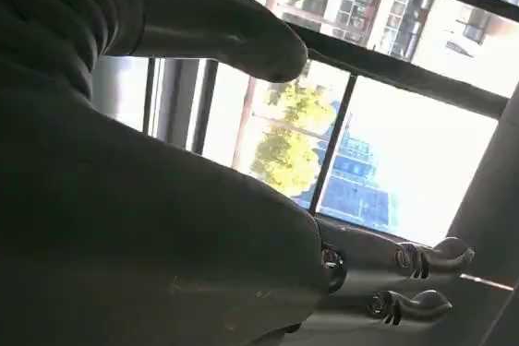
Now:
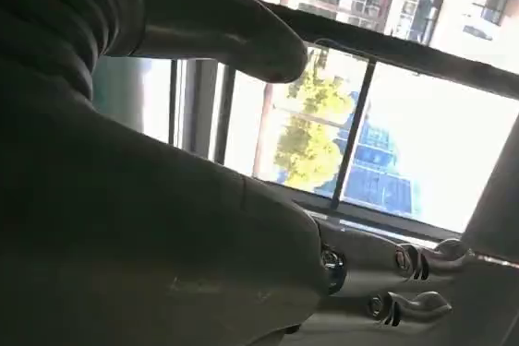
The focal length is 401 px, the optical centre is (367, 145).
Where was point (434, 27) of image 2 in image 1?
[417, 41]
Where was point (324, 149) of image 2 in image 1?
[303, 158]
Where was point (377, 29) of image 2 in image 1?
[360, 43]
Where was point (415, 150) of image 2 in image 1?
[394, 163]
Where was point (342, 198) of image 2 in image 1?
[318, 208]
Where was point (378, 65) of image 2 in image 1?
[359, 77]
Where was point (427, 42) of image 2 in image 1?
[409, 57]
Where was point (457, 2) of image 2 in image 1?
[441, 18]
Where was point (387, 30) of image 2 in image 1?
[370, 44]
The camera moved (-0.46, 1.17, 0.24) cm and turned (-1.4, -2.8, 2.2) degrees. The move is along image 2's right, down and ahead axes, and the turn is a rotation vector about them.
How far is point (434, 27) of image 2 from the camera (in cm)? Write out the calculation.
Same point in image 1: (417, 41)
Lens distortion: small
With the camera's turn undone = (417, 41) rotated by (1.4, 2.8, -2.2) degrees = (433, 27)
Disparity in x = 433 - 434 = -1 px, too small to triangulate
Depth: about 269.0 cm
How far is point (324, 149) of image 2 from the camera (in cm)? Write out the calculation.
Same point in image 1: (303, 158)
Lens distortion: small
With the camera's turn undone = (303, 158) rotated by (1.4, 2.8, -2.2) degrees = (323, 150)
Disparity in x = 323 - 324 = -1 px, too small to triangulate
Depth: about 307.9 cm
